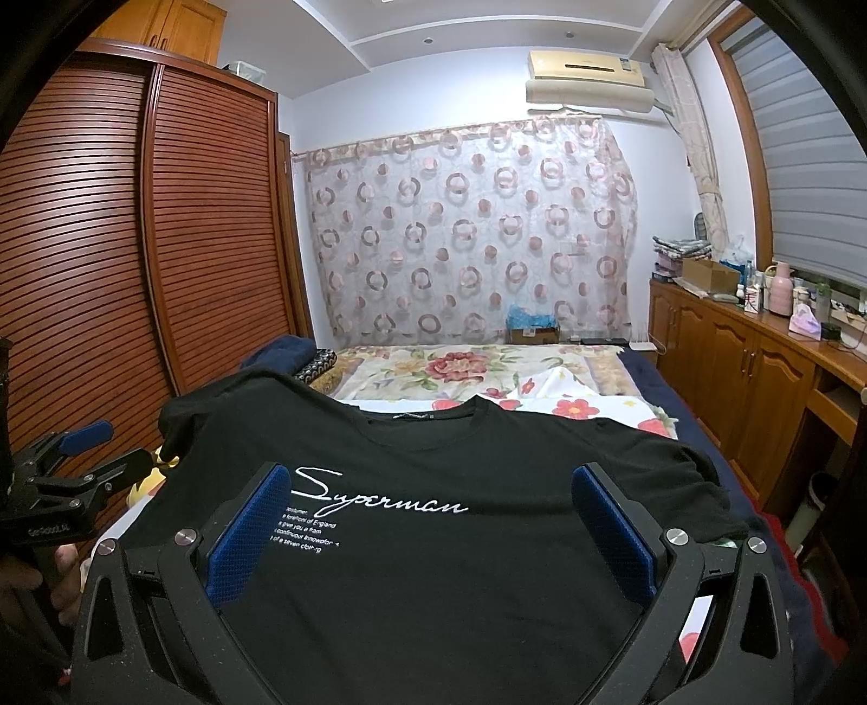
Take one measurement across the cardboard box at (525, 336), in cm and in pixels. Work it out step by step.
Actual span ≈ 31.7 cm
Opposite edges: (506, 337), (559, 335)
Span in the image = √((559 - 506)² + (337 - 335)²) = 53 px
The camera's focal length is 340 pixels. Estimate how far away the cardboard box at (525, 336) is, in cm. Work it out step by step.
Depth = focal length × actual span / span in the image = 340 × 31.7 / 53 = 203.4 cm
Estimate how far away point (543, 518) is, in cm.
27.4
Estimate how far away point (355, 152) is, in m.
1.910
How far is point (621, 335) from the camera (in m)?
1.969
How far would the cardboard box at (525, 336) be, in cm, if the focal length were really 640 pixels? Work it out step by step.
Depth = focal length × actual span / span in the image = 640 × 31.7 / 53 = 382.8 cm
